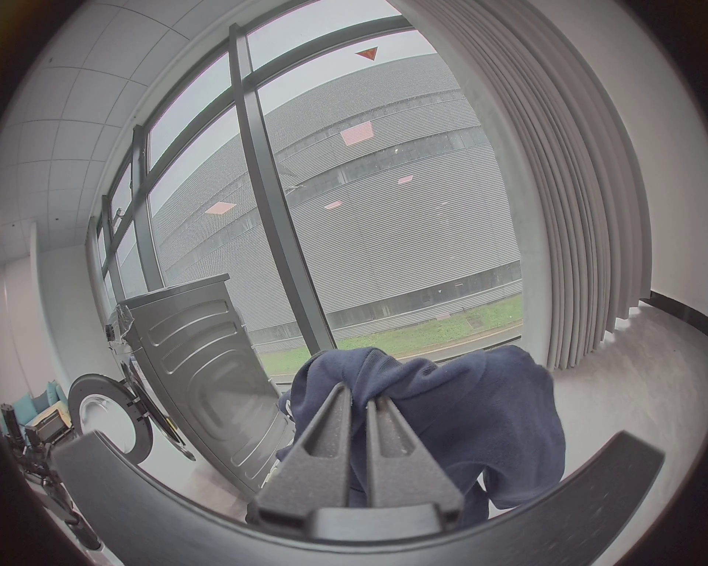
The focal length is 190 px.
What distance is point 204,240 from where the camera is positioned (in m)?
1.08

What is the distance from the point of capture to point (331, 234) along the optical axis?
0.93 m

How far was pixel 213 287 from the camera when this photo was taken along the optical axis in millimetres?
571

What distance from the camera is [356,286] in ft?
3.17

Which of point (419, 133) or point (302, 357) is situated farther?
point (302, 357)

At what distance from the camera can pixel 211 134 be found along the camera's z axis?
905 mm

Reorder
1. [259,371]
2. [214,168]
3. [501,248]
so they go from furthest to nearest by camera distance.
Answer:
[214,168] > [501,248] > [259,371]

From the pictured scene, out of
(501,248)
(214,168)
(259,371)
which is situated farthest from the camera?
(214,168)

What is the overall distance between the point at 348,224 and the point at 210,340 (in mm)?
741

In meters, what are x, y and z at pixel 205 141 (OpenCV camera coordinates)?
(-1.055, -0.991, 0.926)

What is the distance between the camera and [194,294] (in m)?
0.49

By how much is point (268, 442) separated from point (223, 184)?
1365 millimetres

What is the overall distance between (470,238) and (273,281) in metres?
1.02

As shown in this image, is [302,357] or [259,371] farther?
[302,357]

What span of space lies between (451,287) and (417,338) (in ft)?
1.06

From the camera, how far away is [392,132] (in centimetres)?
73.3

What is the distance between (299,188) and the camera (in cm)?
89.7

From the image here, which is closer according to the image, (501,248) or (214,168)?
(501,248)

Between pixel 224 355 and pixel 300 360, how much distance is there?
641 mm

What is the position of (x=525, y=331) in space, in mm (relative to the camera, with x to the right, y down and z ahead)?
(754, 219, 661)

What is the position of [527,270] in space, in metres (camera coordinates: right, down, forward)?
(0.678, -0.047, 0.596)

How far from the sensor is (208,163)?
95.6cm

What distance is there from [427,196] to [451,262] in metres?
0.32
